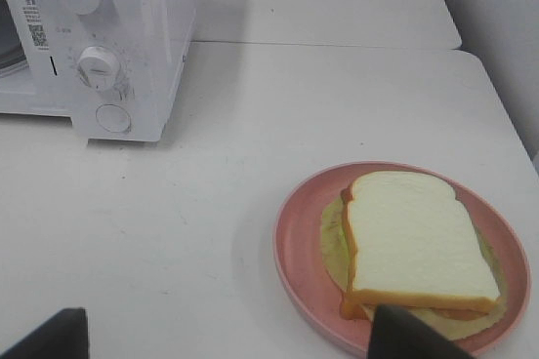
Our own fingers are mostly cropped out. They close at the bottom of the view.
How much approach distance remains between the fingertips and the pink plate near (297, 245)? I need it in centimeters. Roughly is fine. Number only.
30
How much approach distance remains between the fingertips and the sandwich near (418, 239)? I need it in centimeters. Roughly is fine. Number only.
25
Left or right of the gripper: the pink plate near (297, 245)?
right
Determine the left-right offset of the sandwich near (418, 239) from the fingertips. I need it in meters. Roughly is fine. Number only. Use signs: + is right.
+0.16
